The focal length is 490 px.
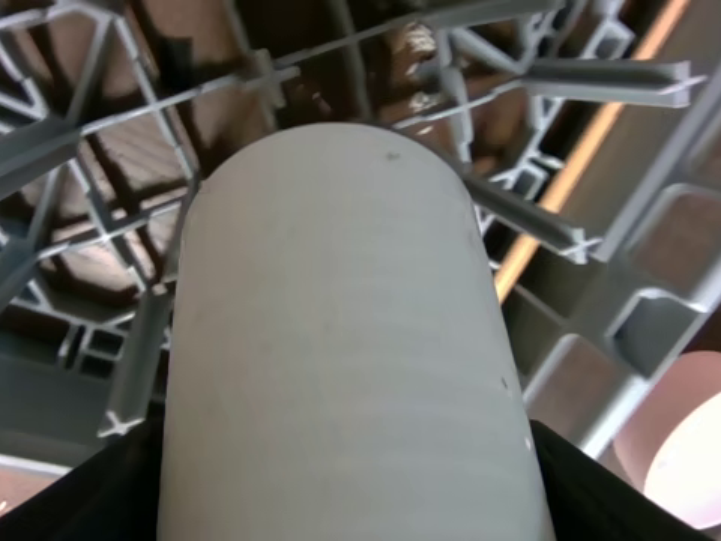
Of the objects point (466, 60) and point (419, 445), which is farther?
point (466, 60)

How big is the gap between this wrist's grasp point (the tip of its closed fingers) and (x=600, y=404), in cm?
13.0

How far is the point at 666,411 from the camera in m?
0.287

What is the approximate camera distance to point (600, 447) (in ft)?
0.604

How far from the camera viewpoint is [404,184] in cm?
8.9

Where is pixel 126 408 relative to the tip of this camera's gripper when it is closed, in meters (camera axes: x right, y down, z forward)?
(-0.066, 0.007, 0.048)

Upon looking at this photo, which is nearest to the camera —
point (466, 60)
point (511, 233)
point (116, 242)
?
point (116, 242)

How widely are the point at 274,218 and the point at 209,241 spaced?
1.4 centimetres

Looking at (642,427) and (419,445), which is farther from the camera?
(642,427)

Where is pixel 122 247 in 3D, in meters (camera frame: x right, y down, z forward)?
(-0.094, -0.009, 0.190)

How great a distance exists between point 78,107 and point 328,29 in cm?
9.8

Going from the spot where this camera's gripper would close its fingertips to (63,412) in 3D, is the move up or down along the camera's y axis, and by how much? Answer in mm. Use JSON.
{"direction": "down", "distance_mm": 23}

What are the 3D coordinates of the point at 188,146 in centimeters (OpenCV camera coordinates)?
(-7.2, -5.2, 20.1)

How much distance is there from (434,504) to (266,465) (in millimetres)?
22

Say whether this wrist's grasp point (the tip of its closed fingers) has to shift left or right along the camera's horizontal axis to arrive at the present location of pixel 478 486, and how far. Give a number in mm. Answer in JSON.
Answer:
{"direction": "right", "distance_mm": 20}

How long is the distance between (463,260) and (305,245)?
0.030 metres

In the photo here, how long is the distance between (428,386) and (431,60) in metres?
0.174

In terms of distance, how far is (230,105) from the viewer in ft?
0.651

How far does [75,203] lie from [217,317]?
156 millimetres

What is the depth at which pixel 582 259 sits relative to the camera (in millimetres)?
158

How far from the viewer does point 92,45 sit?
0.547 feet

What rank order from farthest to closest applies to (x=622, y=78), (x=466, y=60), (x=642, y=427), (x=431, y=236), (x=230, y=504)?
(x=642, y=427) > (x=466, y=60) > (x=622, y=78) > (x=431, y=236) > (x=230, y=504)

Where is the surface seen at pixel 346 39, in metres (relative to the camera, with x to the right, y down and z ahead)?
(-0.005, -0.085, 0.180)

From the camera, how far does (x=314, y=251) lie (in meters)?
0.078

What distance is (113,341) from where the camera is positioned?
0.213 m

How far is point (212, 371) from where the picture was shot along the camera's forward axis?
0.242 feet

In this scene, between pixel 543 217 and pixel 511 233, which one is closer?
pixel 543 217
